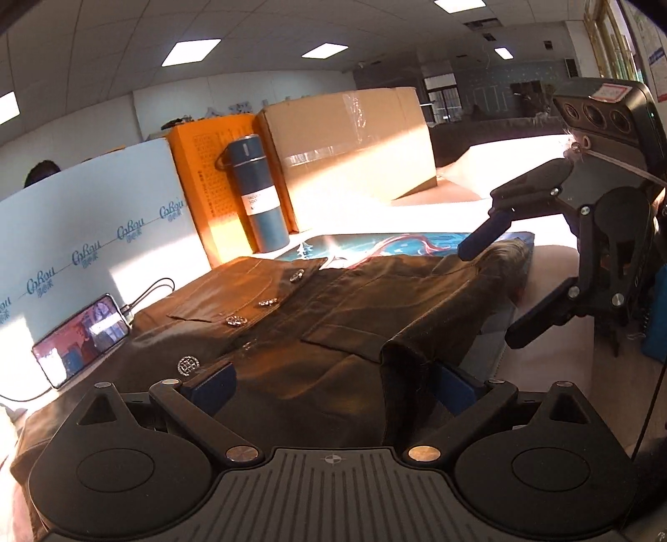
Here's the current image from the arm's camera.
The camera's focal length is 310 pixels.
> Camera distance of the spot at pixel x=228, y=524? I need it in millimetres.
Around 39 millimetres.
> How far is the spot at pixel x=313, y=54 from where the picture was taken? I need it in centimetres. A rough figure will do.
Close to 397 centimetres.
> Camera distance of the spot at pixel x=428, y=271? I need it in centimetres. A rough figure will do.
Maybe 30 centimetres.
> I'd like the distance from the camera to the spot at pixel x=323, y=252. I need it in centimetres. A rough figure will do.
The camera is 48 centimetres from the spot at pixel x=323, y=252.
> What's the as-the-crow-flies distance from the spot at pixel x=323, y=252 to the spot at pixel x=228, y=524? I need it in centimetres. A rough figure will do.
About 46 centimetres.
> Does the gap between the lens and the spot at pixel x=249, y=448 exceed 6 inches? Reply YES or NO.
NO
